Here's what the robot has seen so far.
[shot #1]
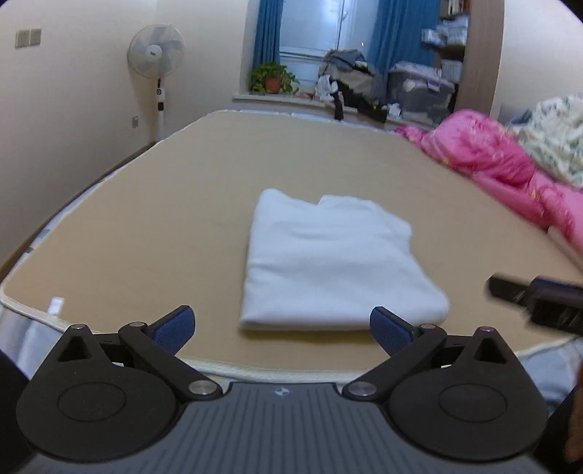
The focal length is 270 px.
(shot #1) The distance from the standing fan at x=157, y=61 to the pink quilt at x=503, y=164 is eighty-seven inches.
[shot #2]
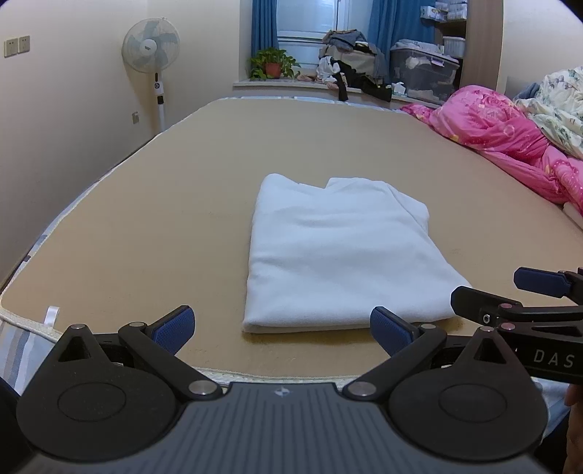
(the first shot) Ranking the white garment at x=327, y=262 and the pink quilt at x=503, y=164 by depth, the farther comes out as the pink quilt.
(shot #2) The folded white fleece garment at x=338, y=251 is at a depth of twelve inches.
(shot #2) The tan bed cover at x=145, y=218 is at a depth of seventeen inches.
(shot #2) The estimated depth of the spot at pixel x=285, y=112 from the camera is forty-four inches.
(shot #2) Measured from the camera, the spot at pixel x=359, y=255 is twelve inches away.
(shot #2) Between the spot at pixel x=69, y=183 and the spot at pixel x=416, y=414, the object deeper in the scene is the spot at pixel x=69, y=183.
